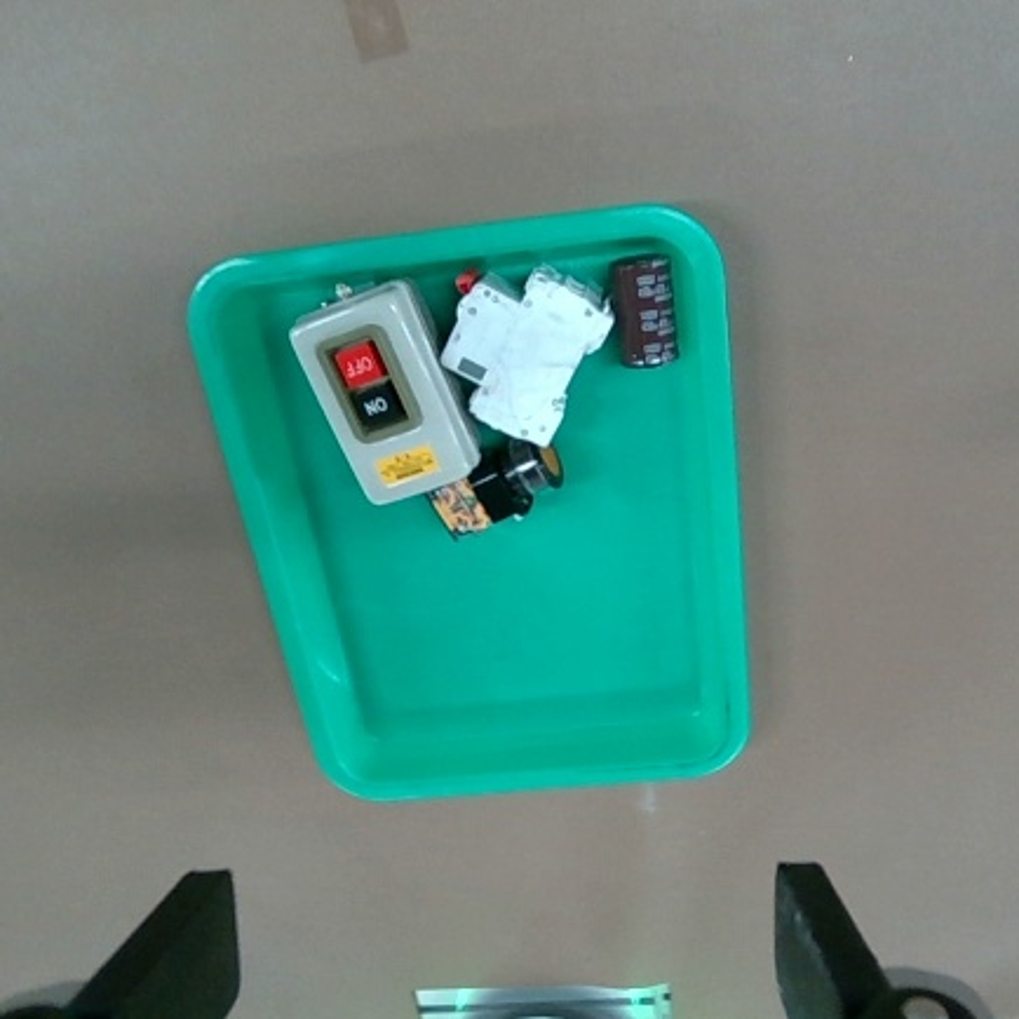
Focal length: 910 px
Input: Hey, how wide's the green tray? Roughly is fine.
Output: 26 cm
